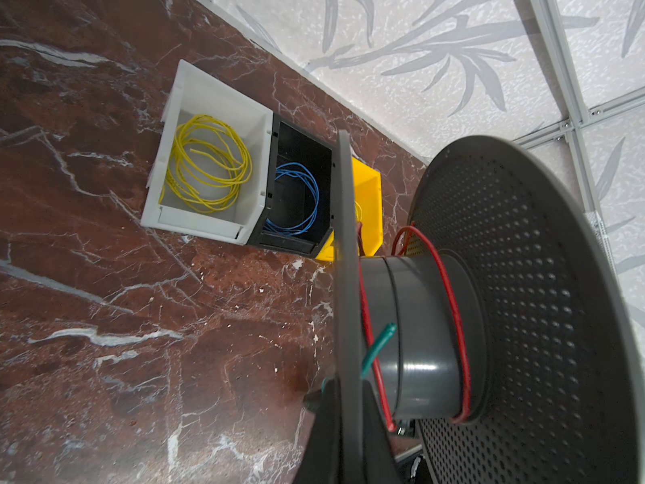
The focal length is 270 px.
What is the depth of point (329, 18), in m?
0.500
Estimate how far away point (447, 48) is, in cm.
55.8
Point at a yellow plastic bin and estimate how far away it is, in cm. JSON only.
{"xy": [366, 177], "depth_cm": 55.3}
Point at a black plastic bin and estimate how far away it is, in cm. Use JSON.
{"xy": [288, 207], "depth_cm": 47.7}
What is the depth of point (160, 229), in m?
0.322
